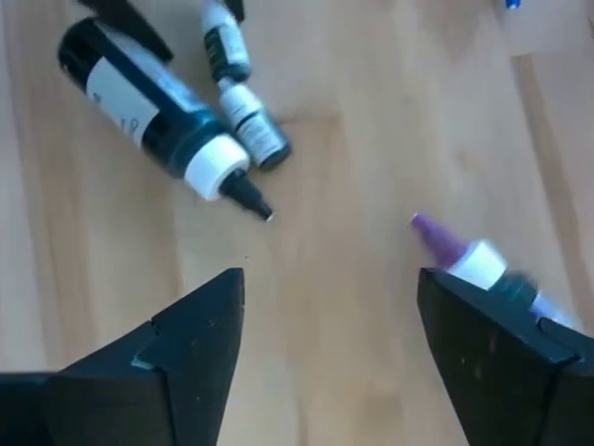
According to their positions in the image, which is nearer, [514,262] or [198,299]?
[198,299]

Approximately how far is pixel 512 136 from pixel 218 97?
0.147m

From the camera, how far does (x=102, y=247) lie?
7.81 inches

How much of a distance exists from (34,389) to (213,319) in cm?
4.2

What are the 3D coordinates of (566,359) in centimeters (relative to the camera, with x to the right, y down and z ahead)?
(4.2, 2.1, 6.1)

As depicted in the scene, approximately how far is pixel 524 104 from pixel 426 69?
5.1cm

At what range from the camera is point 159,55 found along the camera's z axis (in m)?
0.188

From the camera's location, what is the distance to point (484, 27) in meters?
0.202

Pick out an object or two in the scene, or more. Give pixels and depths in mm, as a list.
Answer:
- black bottle (150, 104): 172 mm

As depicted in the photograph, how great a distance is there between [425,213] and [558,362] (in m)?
0.135

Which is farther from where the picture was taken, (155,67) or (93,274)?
(93,274)

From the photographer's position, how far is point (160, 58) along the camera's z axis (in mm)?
188

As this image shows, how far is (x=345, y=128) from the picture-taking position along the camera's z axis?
199 millimetres

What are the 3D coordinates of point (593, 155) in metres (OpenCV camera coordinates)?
(0.143, -0.033, 0.190)

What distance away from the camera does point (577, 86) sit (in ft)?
0.641

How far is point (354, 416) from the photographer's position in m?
0.181

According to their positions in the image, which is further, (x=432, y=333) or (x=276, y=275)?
(x=276, y=275)

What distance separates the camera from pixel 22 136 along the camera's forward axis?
20.8 centimetres
